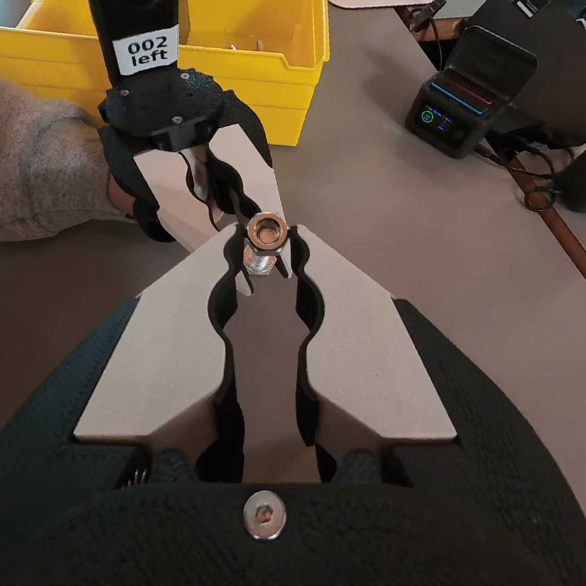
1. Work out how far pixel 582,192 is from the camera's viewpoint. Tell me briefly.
Depth: 14.0 inches.
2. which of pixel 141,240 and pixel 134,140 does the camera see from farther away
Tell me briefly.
Farther: pixel 141,240
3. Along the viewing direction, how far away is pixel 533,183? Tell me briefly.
15.2 inches, roughly.
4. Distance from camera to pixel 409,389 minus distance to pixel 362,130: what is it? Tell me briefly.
My estimate is -12.2 inches.
